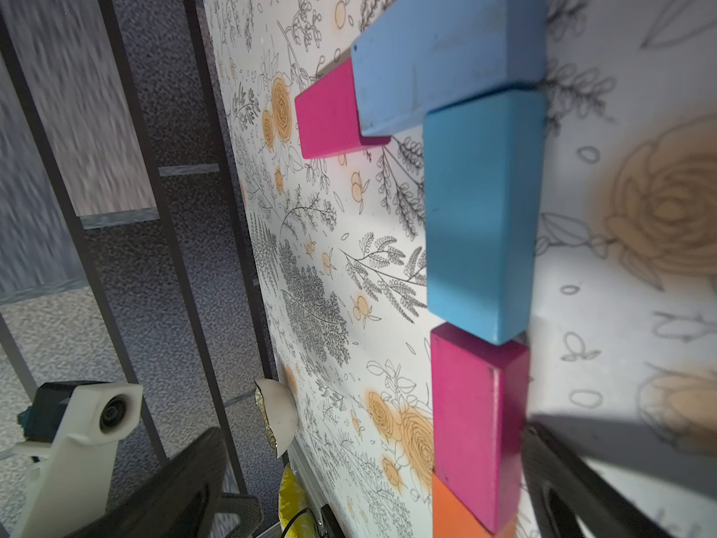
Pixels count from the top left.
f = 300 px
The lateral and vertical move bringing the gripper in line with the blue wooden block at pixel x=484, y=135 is 1.1 inches to the right and 3.2 inches up.
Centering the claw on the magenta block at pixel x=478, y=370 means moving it 1.3 inches to the right and 0.8 inches up.
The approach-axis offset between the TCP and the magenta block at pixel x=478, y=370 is 0.3 inches.
